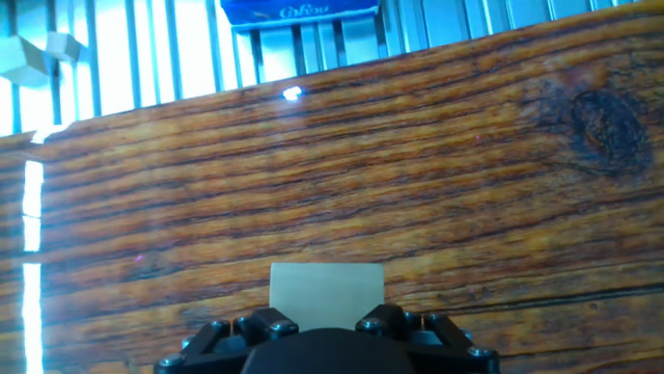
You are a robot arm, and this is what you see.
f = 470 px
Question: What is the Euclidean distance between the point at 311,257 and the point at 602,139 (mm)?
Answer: 284

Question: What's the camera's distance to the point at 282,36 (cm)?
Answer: 45.5

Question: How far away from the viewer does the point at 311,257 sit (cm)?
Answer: 42.5

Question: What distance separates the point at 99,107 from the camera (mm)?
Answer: 453

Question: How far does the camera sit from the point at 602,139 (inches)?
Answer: 16.8

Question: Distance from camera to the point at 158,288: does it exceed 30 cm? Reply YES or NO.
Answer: YES.

